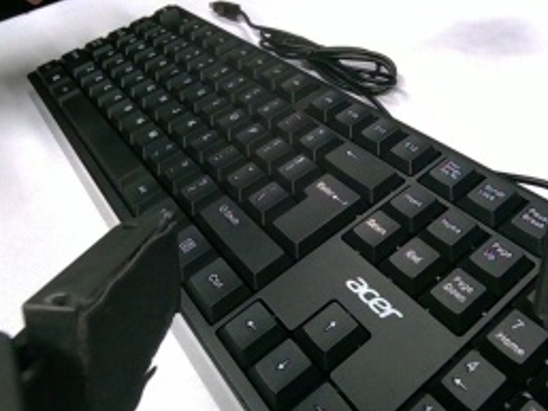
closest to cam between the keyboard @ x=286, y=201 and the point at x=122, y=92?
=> The keyboard @ x=286, y=201 sits closer.
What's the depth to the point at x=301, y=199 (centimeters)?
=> About 19 centimeters.
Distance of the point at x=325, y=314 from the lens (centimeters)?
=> Looks like 15 centimeters.
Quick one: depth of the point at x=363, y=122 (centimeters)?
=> It's about 22 centimeters away.
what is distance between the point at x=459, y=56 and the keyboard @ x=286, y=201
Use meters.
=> I'd say 0.17 meters.
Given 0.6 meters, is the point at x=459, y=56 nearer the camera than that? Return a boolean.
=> True
